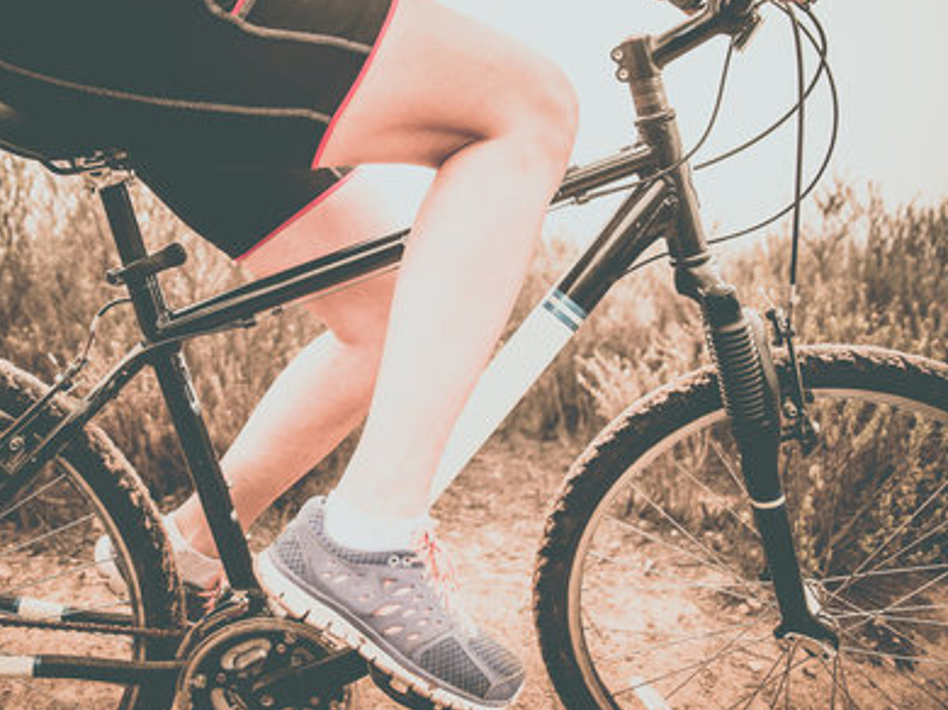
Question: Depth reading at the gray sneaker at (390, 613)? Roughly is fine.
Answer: The range from the camera to the gray sneaker at (390, 613) is 847mm.

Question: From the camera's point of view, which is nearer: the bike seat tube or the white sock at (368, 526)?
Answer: The nearer to the camera, of the bike seat tube and the white sock at (368, 526), is the white sock.

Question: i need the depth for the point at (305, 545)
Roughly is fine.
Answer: From where the picture was taken, the point at (305, 545) is about 859mm away.

